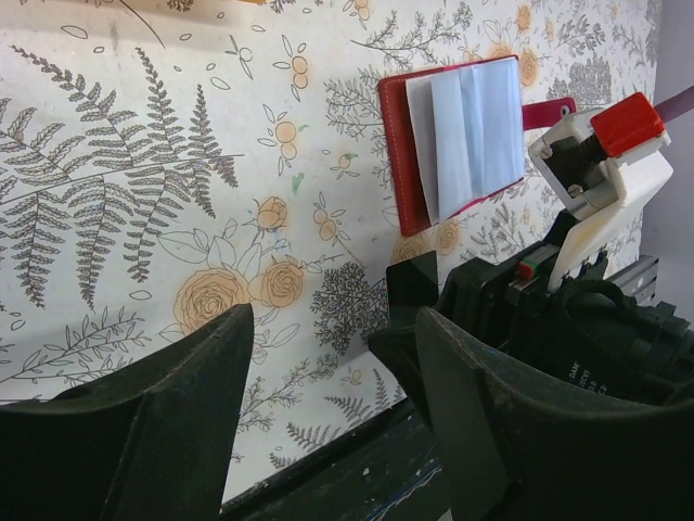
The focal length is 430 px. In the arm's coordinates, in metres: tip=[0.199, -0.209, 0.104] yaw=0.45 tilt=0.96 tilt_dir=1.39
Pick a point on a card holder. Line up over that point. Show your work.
Card holder: pixel (538, 114)
Going straight down, the gripper lands at: (222, 279)
Error right in the image: about 0.271 m
Error up in the image: about 0.112 m
Image right, in the arm's axes = (cos(yaw), sin(yaw)) = (cos(0.45), sin(0.45)) = (0.900, 0.435)
Image up, in the arm's axes = (-sin(yaw), cos(yaw)) = (-0.435, 0.900)
Move = error right * image right + error up * image up = 0.271 * (0.900, 0.435) + 0.112 * (-0.435, 0.900) = (0.195, 0.219) m
New position = tip + move = (0.199, -0.209) + (0.195, 0.219) = (0.394, 0.010) m
Distance to move = sqrt(0.195^2 + 0.219^2) = 0.293 m
Already lined up (within 0.02 m)? 0.293 >= 0.02, so no
